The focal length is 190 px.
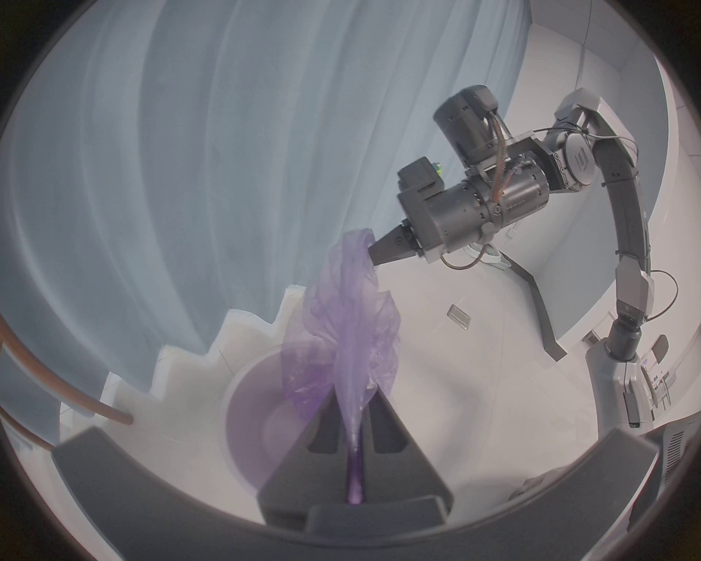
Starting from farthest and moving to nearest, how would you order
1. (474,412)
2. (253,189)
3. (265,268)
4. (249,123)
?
(474,412) → (265,268) → (253,189) → (249,123)

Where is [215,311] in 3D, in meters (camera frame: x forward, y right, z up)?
(0.410, -0.337, -0.076)

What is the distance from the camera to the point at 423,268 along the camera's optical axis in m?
1.010

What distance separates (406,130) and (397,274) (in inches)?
24.04

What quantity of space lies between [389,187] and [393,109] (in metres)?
0.238

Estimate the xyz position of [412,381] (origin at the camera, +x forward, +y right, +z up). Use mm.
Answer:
(516, 186, -302)

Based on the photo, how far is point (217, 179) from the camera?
24.8cm

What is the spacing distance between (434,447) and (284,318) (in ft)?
1.884

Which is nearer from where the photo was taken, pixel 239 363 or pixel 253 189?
pixel 253 189

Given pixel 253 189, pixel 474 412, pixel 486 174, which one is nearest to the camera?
pixel 486 174

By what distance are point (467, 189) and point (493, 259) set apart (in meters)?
1.626

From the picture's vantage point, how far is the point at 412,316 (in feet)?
2.353

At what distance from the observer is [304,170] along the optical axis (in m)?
0.373

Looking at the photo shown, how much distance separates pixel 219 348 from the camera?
43.0 centimetres

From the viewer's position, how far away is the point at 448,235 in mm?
162

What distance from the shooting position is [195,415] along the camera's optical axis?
0.952 ft

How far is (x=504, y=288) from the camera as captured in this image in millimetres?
1156

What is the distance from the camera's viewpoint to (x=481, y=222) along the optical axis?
153mm

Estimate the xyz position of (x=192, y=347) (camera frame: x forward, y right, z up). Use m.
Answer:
(0.318, -0.336, -0.142)

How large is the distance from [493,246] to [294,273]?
1.797 metres

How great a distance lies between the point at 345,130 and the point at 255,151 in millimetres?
215

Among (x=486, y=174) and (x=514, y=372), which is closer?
(x=486, y=174)

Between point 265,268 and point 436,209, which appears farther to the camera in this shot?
point 265,268
